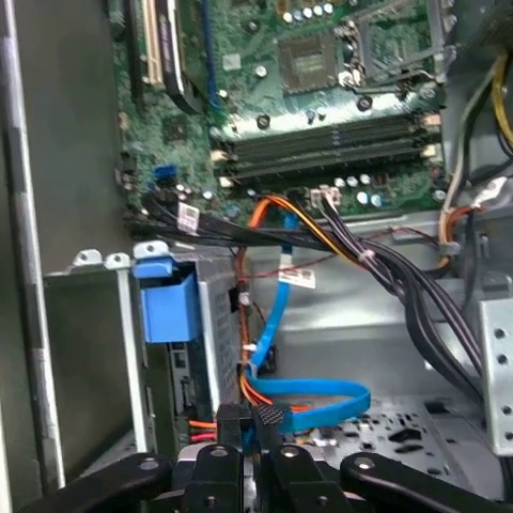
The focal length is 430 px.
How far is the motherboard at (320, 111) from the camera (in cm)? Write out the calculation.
True size: about 24.5 cm
Opposite edges: (120, 111), (439, 111)
Apparent size = 439 - 120 = 319 px
Distance = focal length * true size / apparent size = 430 * 24.5 / 319 = 33.0 cm
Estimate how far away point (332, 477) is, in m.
0.110
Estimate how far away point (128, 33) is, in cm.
34.6
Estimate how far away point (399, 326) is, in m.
0.324
